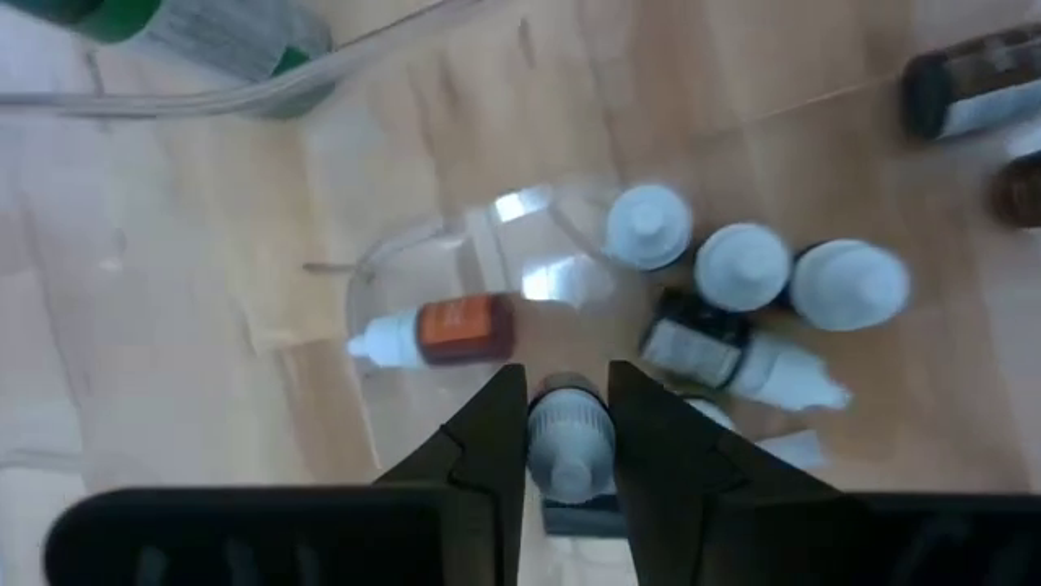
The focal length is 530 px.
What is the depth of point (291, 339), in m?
0.180
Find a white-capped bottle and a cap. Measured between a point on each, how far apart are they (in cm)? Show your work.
White-capped bottle: pixel (851, 277), depth ~ 9.9 cm
Cap: pixel (742, 267), depth ~ 11.7 cm
Difference in the image plane ~ 1.4 cm
Depth difference = 11.7 - 9.9 = 1.8 cm
Straight-line distance = sqrt(difference in the image plane**2 + depth difference**2) = sqrt(1.4**2 + 1.8**2) = 2.3 cm
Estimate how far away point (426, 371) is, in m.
0.166
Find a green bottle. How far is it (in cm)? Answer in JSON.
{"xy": [248, 38], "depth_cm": 13.9}
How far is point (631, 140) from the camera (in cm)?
14.7
